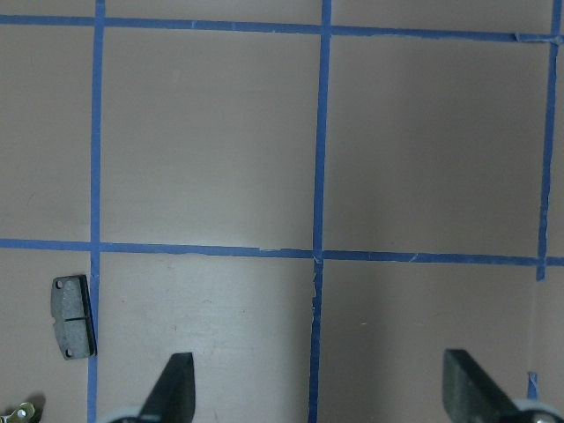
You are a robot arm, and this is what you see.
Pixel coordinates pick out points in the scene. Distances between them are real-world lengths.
Distance (pixel (37, 357), pixel (163, 382)): 41.1 centimeters
pixel (163, 382) camera range: 12.2 centimeters
pixel (362, 374) distance from lens: 44.7 centimeters
pixel (359, 346) depth from viewpoint: 44.6 centimeters
distance pixel (362, 374) to pixel (359, 346): 3.1 centimeters
pixel (315, 323) depth from viewpoint: 44.5 centimeters
depth reading for pixel (516, 14): 43.5 centimeters
pixel (37, 357) distance to camera: 44.4 centimeters
